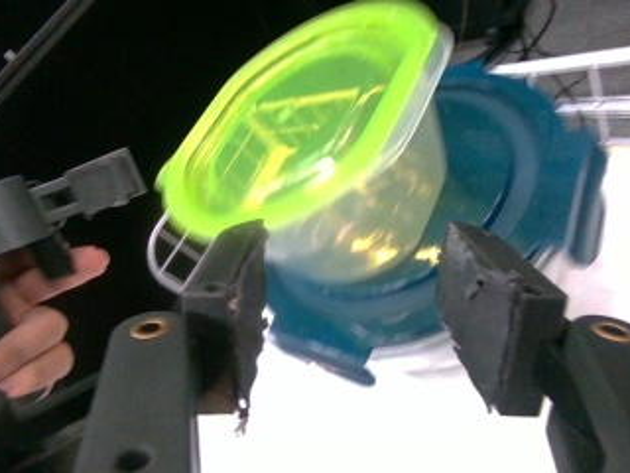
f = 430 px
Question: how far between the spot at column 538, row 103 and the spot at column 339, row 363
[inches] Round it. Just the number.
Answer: 5

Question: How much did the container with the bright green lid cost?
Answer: I can't tell its price from the photo.

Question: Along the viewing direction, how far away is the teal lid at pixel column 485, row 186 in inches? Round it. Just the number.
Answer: 7

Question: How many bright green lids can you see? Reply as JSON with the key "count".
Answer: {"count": 1}

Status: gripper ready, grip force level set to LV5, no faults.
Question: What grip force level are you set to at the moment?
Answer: My grip force level is set to LV5.

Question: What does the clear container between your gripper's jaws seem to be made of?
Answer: It seems to be made of translucent plastic.

